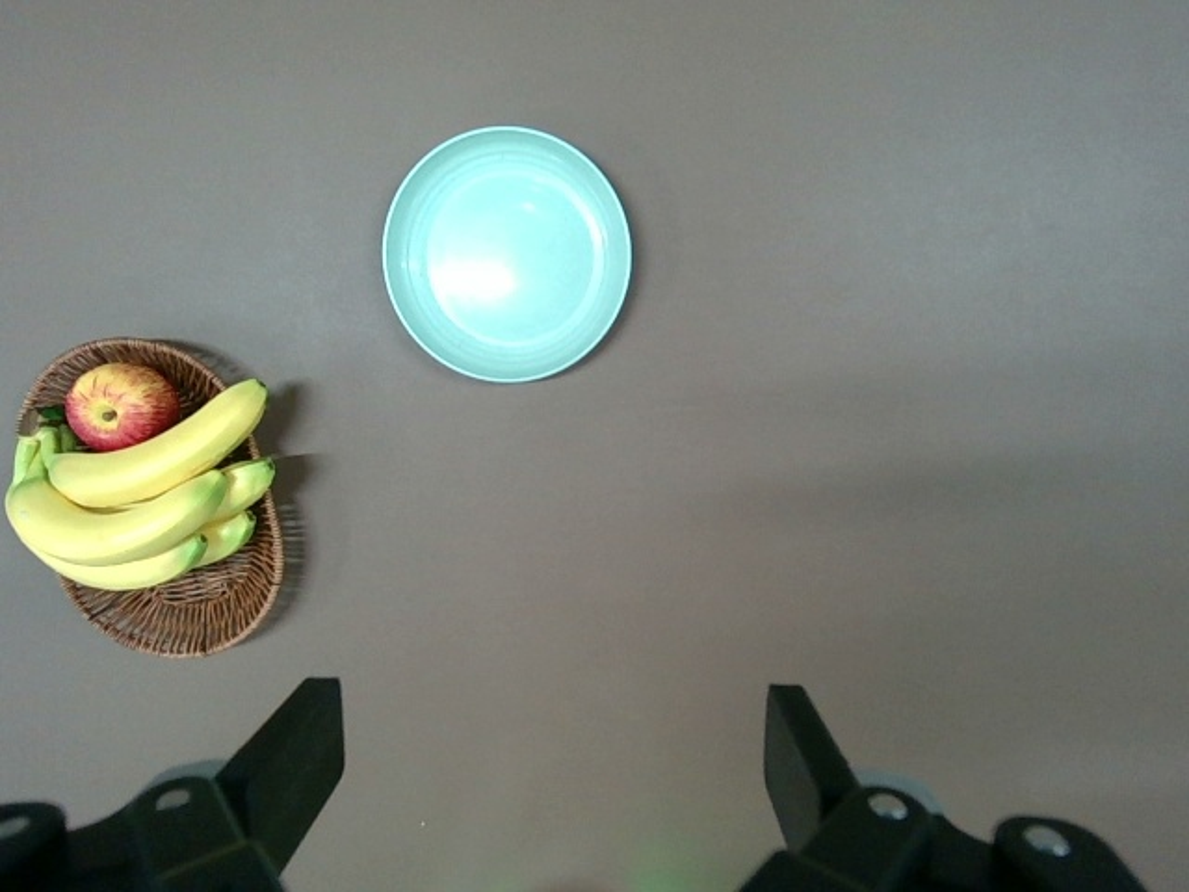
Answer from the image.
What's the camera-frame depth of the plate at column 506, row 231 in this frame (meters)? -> 0.587 m
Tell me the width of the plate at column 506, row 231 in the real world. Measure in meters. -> 0.198 m
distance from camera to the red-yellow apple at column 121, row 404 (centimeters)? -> 55.3 cm
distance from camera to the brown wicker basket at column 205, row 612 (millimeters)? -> 644 mm
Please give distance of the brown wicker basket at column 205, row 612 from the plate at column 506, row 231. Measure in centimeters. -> 43.1 cm
